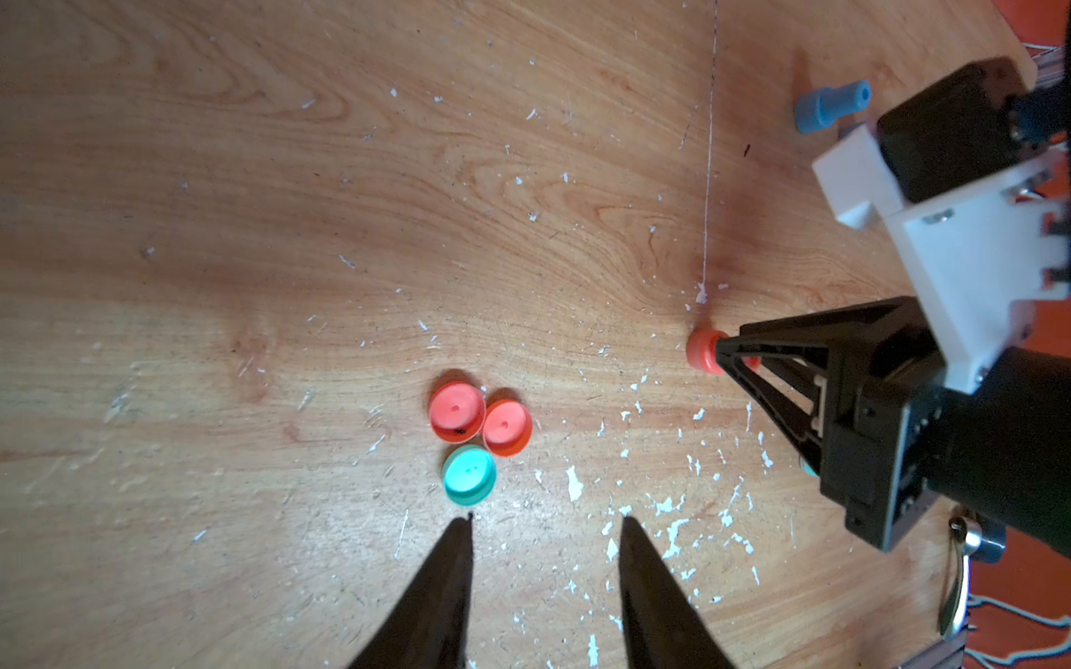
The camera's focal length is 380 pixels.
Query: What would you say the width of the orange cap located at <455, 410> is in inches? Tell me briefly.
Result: The orange cap located at <455, 410> is approximately 1.0 inches in width.
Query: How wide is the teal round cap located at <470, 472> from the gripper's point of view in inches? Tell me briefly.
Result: To grasp the teal round cap located at <470, 472>, the gripper must open about 1.0 inches.
